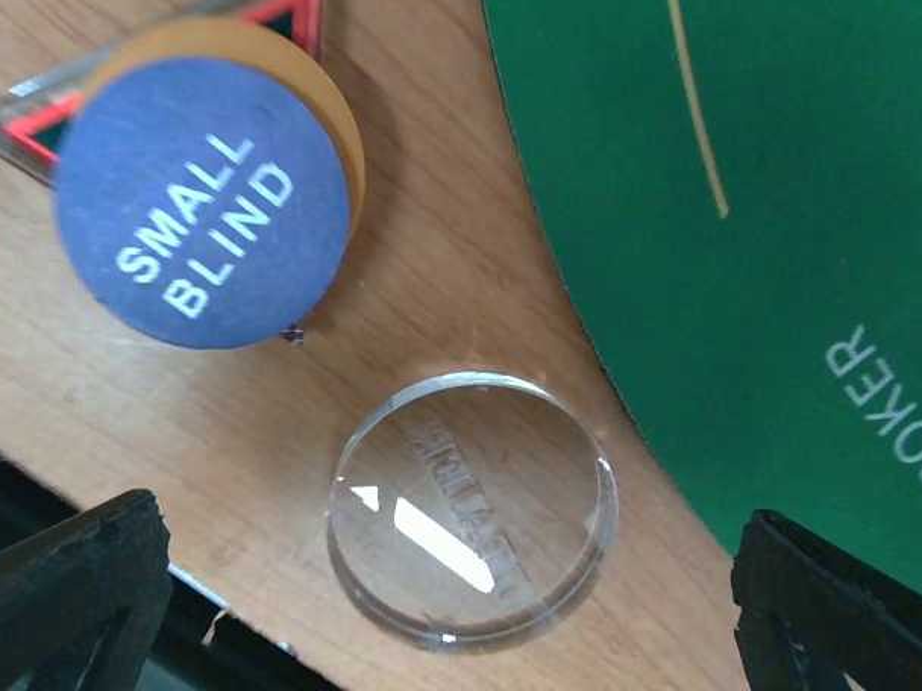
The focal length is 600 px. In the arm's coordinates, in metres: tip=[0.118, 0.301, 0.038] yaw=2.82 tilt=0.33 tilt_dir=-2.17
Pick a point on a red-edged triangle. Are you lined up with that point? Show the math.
Red-edged triangle: at (285, 6)
Where the gripper would land: (444, 454)
Error right in the image ≈ -0.027 m
Error up in the image ≈ 0.087 m
Image right, in the arm's axes = (cos(yaw), sin(yaw)) = (cos(2.82), sin(2.82)) = (-0.949, 0.316)
Image up, in the arm's axes = (-sin(yaw), cos(yaw)) = (-0.316, -0.949)
Move = error right × image right + error up × image up = -0.027 × (-0.949, 0.316) + 0.087 × (-0.316, -0.949) = (-0.002, -0.091) m
Goal = tip + move = (0.118, 0.301) + (-0.002, -0.091) = (0.116, 0.210) m
Length of the move = √((-0.002)² + (-0.091)²) = 0.091 m
Lined up (within 0.02 m)? 0.091 ≥ 0.02, so no
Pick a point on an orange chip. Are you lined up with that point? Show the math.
Orange chip: at (335, 108)
Where the gripper would land: (444, 454)
Error right in the image ≈ -0.018 m
Error up in the image ≈ 0.068 m
Image right, in the arm's axes = (cos(yaw), sin(yaw)) = (cos(2.82), sin(2.82)) = (-0.949, 0.316)
Image up, in the arm's axes = (-sin(yaw), cos(yaw)) = (-0.316, -0.949)
Move = error right × image right + error up × image up = -0.018 × (-0.949, 0.316) + 0.068 × (-0.316, -0.949) = (-0.004, -0.070) m
Goal = tip + move = (0.118, 0.301) + (-0.004, -0.070) = (0.114, 0.231) m
Length of the move = √((-0.004)² + (-0.070)²) = 0.070 m
Lined up (within 0.02 m)? 0.070 ≥ 0.02, so no
